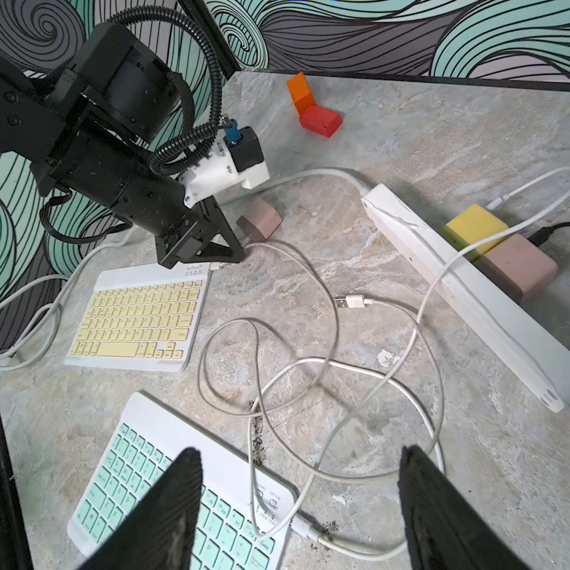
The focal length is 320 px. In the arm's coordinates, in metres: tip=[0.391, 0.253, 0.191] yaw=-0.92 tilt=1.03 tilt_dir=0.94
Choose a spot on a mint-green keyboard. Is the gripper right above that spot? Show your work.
Mint-green keyboard: pixel (125, 459)
Where the gripper would land: (401, 470)
Error right in the picture ≈ -0.302 m
Error up in the picture ≈ 0.006 m
Picture right, in the arm's axes = (cos(yaw), sin(yaw)) = (cos(-0.92), sin(-0.92)) = (0.606, -0.796)
Picture up, in the arm's axes = (-sin(yaw), cos(yaw)) = (0.796, 0.606)
Move = error right × picture right + error up × picture up = -0.302 × (0.606, -0.796) + 0.006 × (0.796, 0.606) = (-0.178, 0.244) m
New position = tip + move = (0.391, 0.253) + (-0.178, 0.244) = (0.213, 0.497) m
Distance to move = √((-0.178)² + 0.244²) = 0.302 m
Lined up (within 0.02 m)? 0.302 ≥ 0.02, so no
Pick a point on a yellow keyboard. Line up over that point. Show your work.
Yellow keyboard: pixel (141, 317)
Where the gripper would land: (401, 470)
Error right in the picture ≈ -0.331 m
Error up in the picture ≈ 0.173 m
Picture right, in the arm's axes = (cos(yaw), sin(yaw)) = (cos(-0.92), sin(-0.92)) = (0.606, -0.796)
Picture up, in the arm's axes = (-sin(yaw), cos(yaw)) = (0.796, 0.606)
Move = error right × picture right + error up × picture up = -0.331 × (0.606, -0.796) + 0.173 × (0.796, 0.606) = (-0.063, 0.368) m
New position = tip + move = (0.391, 0.253) + (-0.063, 0.368) = (0.328, 0.621) m
Distance to move = √((-0.063)² + 0.368²) = 0.373 m
Lined up already (within 0.02 m)? 0.373 ≥ 0.02, so no
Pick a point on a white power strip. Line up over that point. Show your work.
White power strip: pixel (471, 286)
Where the gripper would land: (401, 470)
Error right in the picture ≈ 0.073 m
Error up in the picture ≈ 0.113 m
Picture right, in the arm's axes = (cos(yaw), sin(yaw)) = (cos(-0.92), sin(-0.92)) = (0.606, -0.796)
Picture up, in the arm's axes = (-sin(yaw), cos(yaw)) = (0.796, 0.606)
Move = error right × picture right + error up × picture up = 0.073 × (0.606, -0.796) + 0.113 × (0.796, 0.606) = (0.134, 0.010) m
New position = tip + move = (0.391, 0.253) + (0.134, 0.010) = (0.525, 0.263) m
Distance to move = √(0.134² + 0.010²) = 0.134 m
Lined up already (within 0.02 m)? 0.134 ≥ 0.02, so no
